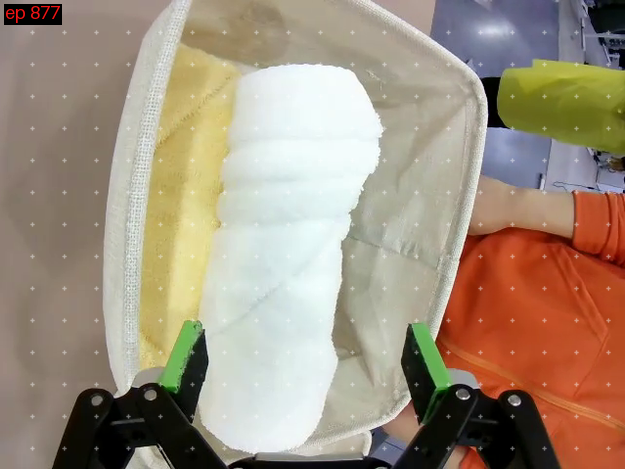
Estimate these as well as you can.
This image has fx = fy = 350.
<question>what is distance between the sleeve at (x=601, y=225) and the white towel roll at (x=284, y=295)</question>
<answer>0.47 m</answer>
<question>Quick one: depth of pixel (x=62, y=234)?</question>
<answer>0.22 m</answer>
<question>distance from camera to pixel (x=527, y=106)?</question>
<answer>1.21 m</answer>
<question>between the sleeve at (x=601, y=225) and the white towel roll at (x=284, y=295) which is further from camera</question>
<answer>The sleeve</answer>
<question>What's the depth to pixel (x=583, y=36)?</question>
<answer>2.30 m</answer>
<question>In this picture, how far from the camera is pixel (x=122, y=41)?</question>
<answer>0.21 m</answer>
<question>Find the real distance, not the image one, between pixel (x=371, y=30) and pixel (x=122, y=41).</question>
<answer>0.18 m</answer>
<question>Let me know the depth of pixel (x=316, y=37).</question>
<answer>0.21 m</answer>
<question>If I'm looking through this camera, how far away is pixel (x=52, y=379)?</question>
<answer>0.23 m</answer>
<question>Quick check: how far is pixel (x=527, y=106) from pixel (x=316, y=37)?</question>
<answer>1.39 m</answer>
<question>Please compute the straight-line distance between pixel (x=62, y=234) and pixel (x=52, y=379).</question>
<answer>0.13 m</answer>
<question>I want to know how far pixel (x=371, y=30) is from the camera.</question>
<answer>0.19 m</answer>
